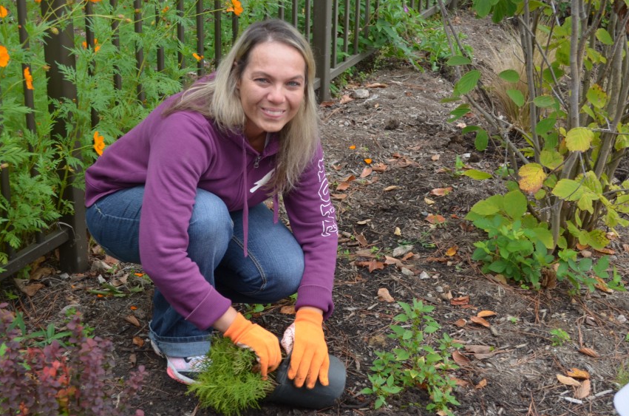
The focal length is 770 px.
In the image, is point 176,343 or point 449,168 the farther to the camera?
point 449,168

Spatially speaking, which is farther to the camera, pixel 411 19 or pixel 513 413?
pixel 411 19

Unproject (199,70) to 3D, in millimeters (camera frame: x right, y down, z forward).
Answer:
(-550, -660, 3693)

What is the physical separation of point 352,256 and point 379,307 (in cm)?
41

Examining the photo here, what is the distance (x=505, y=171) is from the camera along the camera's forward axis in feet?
10.7

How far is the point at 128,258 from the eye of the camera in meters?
2.64

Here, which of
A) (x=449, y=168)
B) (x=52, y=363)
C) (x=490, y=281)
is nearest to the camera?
(x=52, y=363)

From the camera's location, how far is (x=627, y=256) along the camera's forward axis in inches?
134

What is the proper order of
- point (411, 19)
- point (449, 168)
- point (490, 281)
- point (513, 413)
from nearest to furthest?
1. point (513, 413)
2. point (490, 281)
3. point (449, 168)
4. point (411, 19)

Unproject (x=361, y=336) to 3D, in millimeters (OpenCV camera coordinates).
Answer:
(172, 467, 2795)

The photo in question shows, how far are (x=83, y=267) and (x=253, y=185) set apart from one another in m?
0.91

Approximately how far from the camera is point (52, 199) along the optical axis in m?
2.93

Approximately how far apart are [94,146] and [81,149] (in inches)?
5.6

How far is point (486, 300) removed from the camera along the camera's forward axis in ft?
9.79

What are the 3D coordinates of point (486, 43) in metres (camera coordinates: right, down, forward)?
(1.40, -1.34, 6.26)

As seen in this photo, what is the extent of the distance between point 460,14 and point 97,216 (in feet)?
17.8

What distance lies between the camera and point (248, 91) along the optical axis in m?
2.39

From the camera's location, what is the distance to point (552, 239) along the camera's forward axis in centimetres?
299

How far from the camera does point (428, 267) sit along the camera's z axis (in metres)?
3.20

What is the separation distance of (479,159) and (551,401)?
1.95 metres

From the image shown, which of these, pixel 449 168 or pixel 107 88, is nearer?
pixel 107 88

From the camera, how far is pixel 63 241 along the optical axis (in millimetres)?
2990

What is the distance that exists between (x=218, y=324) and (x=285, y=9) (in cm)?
314
